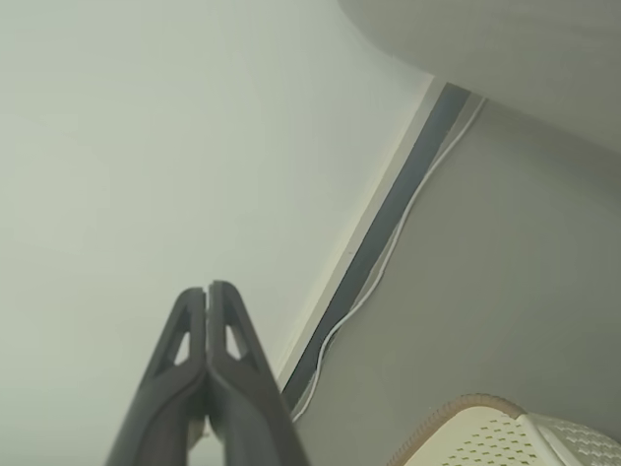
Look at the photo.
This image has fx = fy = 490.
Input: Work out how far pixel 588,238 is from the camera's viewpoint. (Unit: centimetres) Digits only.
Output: 58.4
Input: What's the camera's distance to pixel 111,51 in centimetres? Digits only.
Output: 56.8
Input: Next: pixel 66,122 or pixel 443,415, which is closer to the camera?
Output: pixel 443,415
